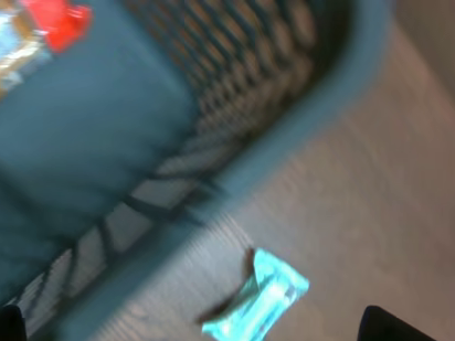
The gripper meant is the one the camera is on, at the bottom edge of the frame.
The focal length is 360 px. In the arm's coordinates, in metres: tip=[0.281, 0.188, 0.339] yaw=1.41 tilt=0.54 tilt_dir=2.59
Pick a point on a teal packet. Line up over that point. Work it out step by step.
Teal packet: pixel (276, 285)
Where the gripper would land: (151, 282)
Gap right in the image ≈ 0.190 m
Gap up in the image ≈ -0.057 m
Image right, in the arm's axes = (cos(yaw), sin(yaw)) = (cos(1.41), sin(1.41)) = (0.160, 0.987)
Image up, in the arm's axes = (-sin(yaw), cos(yaw)) = (-0.987, 0.160)
Move = gap right × image right + gap up × image up = 0.190 × (0.160, 0.987) + (-0.057) × (-0.987, 0.160) = (0.087, 0.178) m
Target = tip + move = (0.281, 0.188) + (0.087, 0.178) = (0.368, 0.366) m
Length of the move = √(0.087² + 0.178²) = 0.198 m
Lined up already (within 0.02 m)? 0.198 ≥ 0.02, so no
